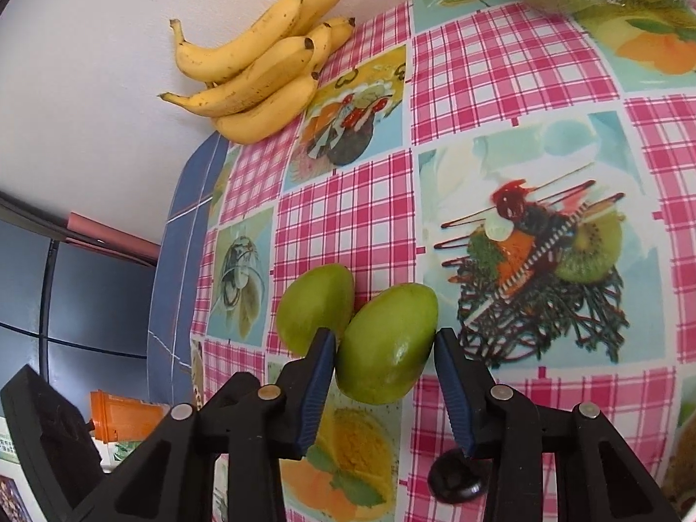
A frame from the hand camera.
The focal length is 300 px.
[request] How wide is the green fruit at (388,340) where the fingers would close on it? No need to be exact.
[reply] ~3 centimeters
